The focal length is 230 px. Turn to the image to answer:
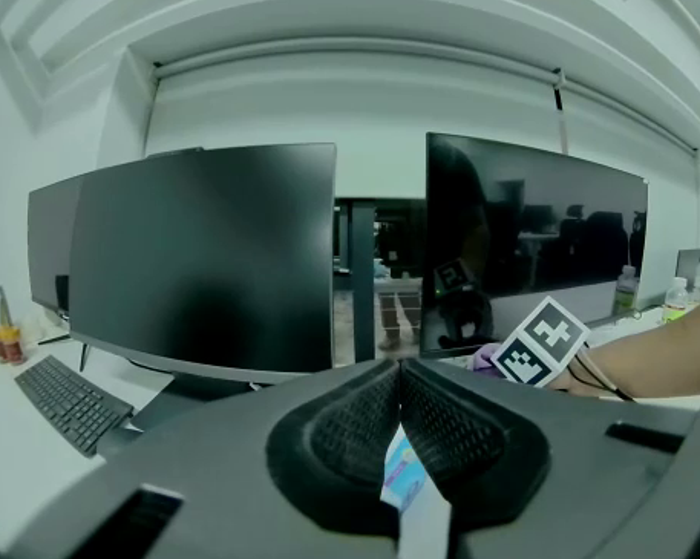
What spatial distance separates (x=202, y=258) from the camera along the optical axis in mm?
311

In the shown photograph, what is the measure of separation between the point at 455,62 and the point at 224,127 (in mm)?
917

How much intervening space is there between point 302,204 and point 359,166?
1.632 ft

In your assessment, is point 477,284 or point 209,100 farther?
point 209,100

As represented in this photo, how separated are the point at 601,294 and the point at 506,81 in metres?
0.881

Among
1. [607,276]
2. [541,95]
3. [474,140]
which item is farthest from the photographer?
[541,95]

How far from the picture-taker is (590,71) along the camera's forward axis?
0.399 meters

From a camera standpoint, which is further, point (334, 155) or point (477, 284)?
point (477, 284)

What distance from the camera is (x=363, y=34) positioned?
1.862 ft

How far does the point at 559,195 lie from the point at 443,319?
324 mm

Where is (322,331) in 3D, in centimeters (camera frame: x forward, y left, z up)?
(30.4, 3.6, -6.7)

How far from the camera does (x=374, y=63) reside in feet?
2.054

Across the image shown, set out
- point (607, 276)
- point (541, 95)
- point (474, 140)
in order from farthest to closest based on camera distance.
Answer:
point (541, 95)
point (607, 276)
point (474, 140)

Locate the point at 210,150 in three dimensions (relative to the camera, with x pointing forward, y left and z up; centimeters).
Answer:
(30.7, 22.1, 18.5)

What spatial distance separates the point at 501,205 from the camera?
1.024 ft

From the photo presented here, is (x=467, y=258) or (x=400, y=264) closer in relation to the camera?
(x=467, y=258)

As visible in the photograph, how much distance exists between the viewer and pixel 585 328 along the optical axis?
166mm

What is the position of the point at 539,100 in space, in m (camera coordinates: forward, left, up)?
(0.578, -0.766, 0.744)

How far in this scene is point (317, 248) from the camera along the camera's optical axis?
30.3 centimetres

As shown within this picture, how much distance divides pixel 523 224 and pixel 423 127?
55.6 cm

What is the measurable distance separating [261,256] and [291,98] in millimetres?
712

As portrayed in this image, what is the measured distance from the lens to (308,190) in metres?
0.302

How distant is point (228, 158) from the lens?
306mm
